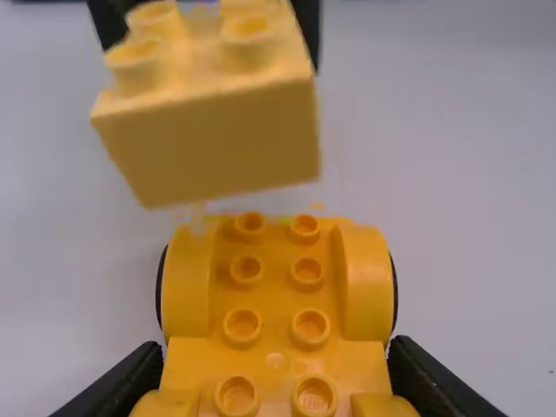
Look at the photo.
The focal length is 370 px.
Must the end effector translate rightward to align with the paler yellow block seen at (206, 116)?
nope
